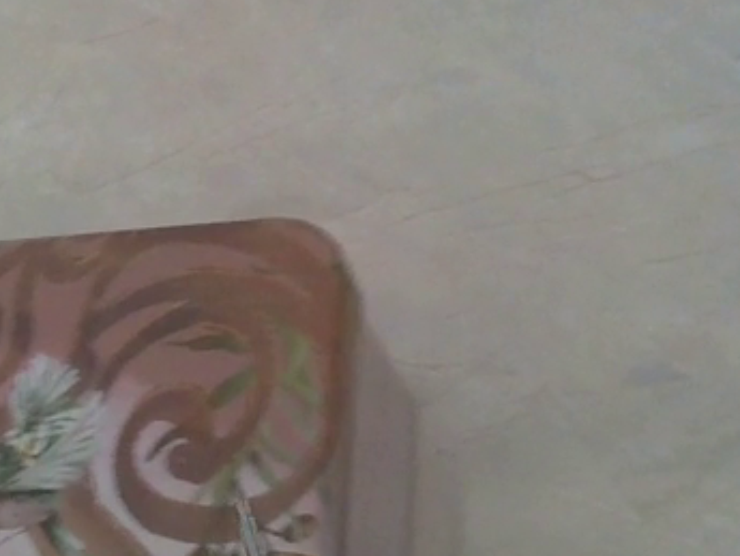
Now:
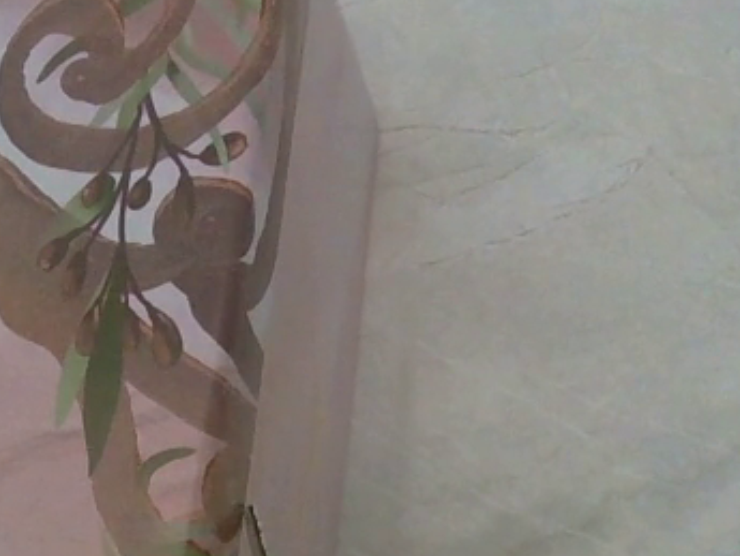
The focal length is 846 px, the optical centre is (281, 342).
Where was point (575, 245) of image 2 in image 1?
[480, 465]
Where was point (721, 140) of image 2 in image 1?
[599, 383]
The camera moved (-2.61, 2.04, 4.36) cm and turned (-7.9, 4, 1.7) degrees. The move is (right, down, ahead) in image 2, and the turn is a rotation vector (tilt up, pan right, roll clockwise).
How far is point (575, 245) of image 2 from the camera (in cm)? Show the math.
Same point in image 1: (480, 465)
Lens distortion: small
With the camera's turn undone = (480, 465) rotated by (7.9, -4, -1.7) degrees = (419, 342)
Shift in x = 419 - 575 = -156 px
Pixels from centre = 419 - 281 = 138 px
Depth = (focal length * move right - pixels from centre * move ahead) / shift = (846 * (-2.61) - 138 * 4.36) / (-156) = (-2208.06 - 601.68) / (-156) = -2809.74 / (-156) = 18.0 cm
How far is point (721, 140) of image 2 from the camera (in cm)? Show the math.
Same point in image 1: (599, 383)
Lens distortion: small
With the camera's turn undone = (599, 383) rotated by (7.9, -4, -1.7) degrees = (533, 258)
Shift in x = 533 - 721 = -188 px
Pixels from centre = 533 - 281 = 252 px
Depth = (focal length * move right - pixels from centre * move ahead) / shift = (846 * (-2.61) - 252 * 4.36) / (-188) = (-2208.06 - 1098.72) / (-188) = -3306.78 / (-188) = 17.6 cm
